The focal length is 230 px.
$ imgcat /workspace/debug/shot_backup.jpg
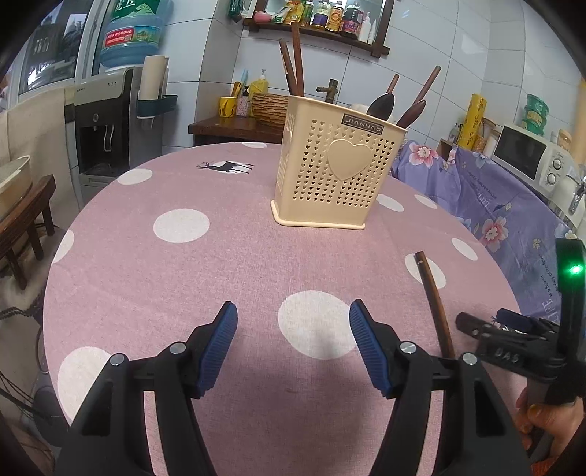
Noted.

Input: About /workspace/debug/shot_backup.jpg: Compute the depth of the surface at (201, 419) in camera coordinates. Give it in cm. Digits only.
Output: 10
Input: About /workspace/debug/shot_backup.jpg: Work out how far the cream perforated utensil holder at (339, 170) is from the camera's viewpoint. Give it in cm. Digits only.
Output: 24
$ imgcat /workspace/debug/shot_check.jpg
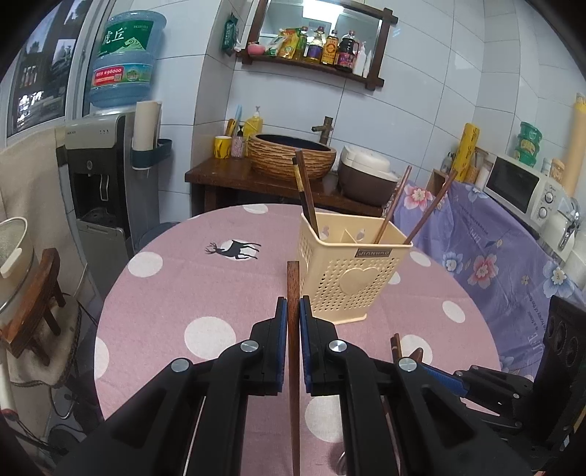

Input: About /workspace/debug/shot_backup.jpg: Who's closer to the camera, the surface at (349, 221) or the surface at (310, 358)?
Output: surface at (310, 358)
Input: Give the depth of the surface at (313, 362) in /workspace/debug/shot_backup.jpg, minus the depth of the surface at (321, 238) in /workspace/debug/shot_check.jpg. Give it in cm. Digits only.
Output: -15
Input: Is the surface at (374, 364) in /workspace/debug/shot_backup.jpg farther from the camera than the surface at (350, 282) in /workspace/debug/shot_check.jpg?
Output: nope
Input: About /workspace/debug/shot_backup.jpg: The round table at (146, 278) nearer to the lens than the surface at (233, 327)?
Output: nope
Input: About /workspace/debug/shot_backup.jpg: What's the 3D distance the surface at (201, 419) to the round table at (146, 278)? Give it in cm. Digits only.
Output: 13
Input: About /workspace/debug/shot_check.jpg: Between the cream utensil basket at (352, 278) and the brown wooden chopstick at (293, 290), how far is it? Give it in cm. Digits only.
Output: 16
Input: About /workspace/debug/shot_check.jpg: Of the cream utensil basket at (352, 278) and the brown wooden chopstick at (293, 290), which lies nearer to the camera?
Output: brown wooden chopstick
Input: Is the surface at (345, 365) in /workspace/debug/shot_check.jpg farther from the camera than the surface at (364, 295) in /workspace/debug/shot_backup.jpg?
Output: nope
